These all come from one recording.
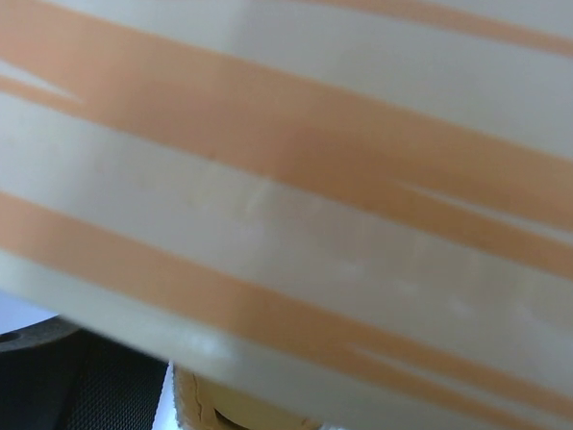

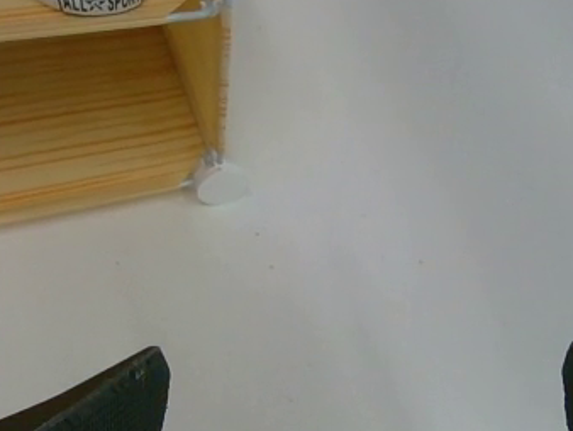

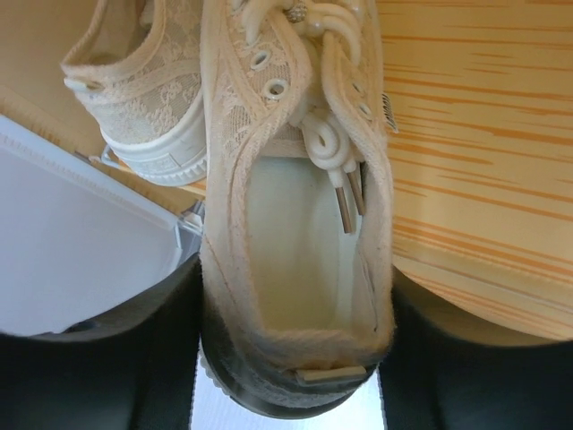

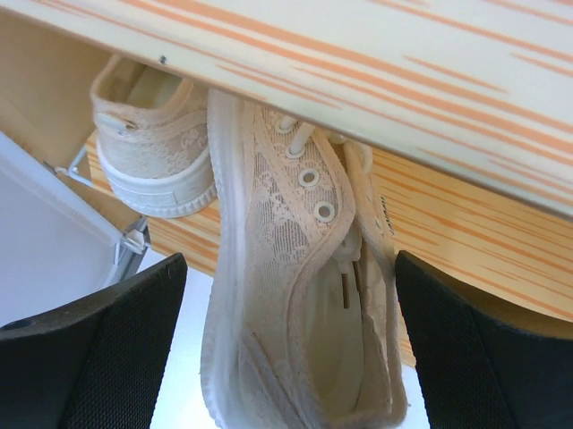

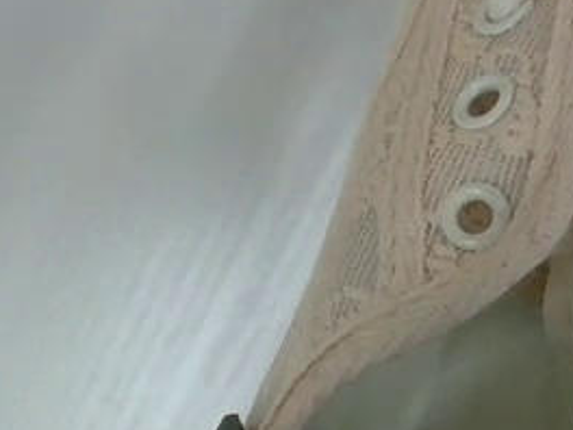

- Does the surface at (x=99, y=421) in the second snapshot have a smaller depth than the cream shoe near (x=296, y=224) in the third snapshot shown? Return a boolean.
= True
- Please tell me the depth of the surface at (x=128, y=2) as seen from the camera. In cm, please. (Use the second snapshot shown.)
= 34.3
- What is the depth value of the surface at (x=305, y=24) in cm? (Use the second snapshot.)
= 58.6
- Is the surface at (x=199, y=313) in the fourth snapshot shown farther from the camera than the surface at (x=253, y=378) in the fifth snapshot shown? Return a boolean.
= True
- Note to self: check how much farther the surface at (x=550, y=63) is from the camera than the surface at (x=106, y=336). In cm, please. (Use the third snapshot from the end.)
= 11.3
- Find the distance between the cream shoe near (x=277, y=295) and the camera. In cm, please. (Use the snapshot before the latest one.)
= 12.4
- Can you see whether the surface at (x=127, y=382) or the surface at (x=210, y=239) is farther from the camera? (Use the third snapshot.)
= surface at (x=210, y=239)
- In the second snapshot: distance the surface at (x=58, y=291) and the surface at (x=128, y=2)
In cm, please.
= 18.6
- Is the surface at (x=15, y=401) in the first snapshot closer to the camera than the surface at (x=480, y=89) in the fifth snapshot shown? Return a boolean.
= True
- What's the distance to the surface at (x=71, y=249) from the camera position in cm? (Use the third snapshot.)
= 27.4
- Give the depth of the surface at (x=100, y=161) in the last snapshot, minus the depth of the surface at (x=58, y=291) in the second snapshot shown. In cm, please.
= -21.3
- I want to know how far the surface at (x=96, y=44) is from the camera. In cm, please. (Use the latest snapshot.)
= 21.7
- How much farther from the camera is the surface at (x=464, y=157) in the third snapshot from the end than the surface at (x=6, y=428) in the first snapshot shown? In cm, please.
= 11.2
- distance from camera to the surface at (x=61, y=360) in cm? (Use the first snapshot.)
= 7.5
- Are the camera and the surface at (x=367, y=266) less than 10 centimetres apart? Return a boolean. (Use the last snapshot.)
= False
